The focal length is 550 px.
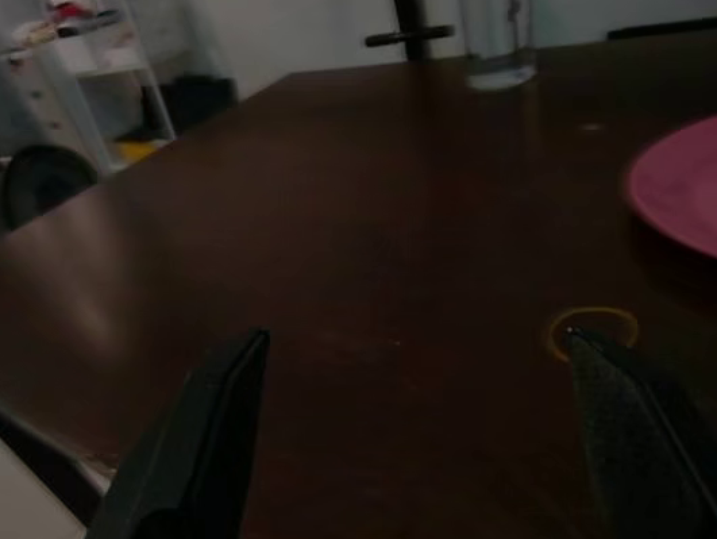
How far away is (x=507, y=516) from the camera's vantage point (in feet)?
0.72

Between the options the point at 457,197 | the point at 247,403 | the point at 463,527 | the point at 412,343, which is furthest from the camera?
the point at 457,197

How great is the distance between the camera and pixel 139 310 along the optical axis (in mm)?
431

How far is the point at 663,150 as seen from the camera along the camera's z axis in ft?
1.29

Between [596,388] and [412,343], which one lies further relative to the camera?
[412,343]

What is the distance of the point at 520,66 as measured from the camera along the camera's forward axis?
24.80 inches

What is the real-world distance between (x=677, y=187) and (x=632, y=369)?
34.1cm

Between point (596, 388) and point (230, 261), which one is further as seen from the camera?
point (230, 261)

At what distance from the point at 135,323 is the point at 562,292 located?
1.002 ft

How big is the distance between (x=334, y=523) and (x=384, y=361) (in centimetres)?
10.4

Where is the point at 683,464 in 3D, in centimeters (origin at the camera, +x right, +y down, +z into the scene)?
(4.3, 2.6, 7.2)

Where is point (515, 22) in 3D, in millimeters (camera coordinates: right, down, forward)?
(171, -270, 600)

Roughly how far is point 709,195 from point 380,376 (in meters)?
0.25

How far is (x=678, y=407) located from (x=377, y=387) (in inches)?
9.06

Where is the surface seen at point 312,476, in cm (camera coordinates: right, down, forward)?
(-2.1, 9.7, 25.5)

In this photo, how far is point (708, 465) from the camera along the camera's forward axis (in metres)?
0.07

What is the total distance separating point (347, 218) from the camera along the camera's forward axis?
47.7 cm

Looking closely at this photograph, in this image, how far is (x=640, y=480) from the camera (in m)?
0.08

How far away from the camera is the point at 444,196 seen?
0.47 m

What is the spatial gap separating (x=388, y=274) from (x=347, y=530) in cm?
19.3

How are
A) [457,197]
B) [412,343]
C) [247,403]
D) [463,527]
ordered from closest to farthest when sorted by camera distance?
[247,403] < [463,527] < [412,343] < [457,197]

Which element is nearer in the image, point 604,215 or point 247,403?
point 247,403

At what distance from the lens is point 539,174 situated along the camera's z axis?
460 millimetres
